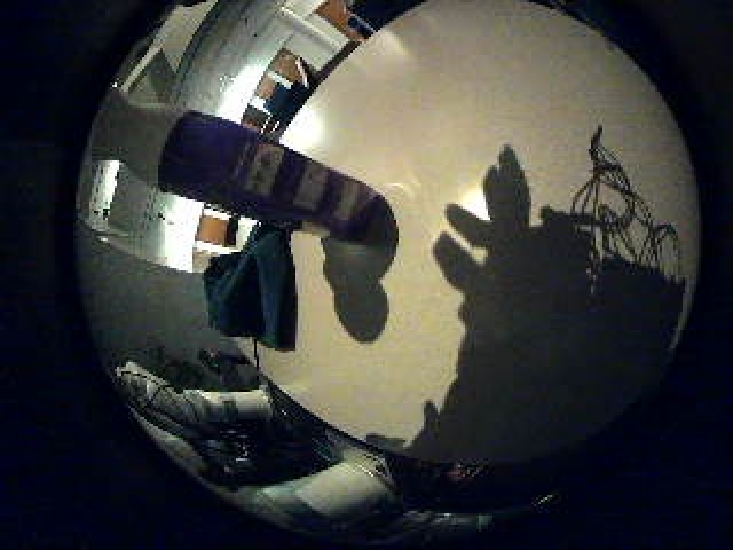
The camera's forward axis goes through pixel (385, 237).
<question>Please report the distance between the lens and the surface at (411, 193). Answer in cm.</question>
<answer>12.3 cm</answer>
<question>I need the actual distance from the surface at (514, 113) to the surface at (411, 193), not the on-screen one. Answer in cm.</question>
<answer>9.4 cm</answer>
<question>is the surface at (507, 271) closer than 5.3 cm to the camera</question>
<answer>No</answer>
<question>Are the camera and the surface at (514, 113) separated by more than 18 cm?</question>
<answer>No</answer>
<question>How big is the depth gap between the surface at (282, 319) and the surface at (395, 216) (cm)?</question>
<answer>5.8 cm</answer>
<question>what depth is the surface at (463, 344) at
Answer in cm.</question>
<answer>7.7 cm</answer>
